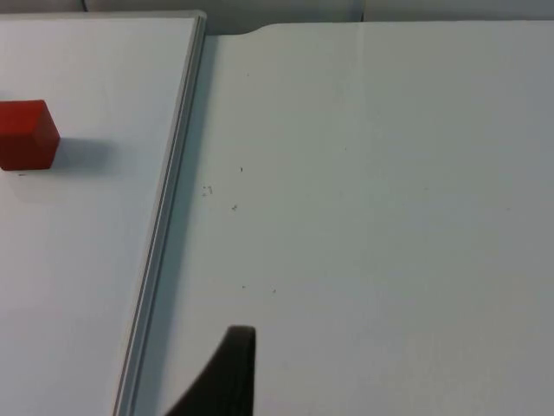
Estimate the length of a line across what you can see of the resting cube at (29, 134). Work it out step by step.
True size ≈ 6.7 cm
Endpoints: (29, 100), (29, 169)
Size in pixels = 169 − 100 = 69 px
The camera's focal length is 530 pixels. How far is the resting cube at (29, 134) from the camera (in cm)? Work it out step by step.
Distance from the camera = focal length × true size / size in pixels = 530 × 6.7 / 69 = 51.5 cm
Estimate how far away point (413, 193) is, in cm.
51.9
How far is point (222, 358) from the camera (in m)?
0.098
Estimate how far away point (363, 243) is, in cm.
48.1
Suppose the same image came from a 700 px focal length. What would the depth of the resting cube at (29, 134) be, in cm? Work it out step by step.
Distance from the camera = focal length × true size / size in pixels = 700 × 6.7 / 69 = 68.0 cm
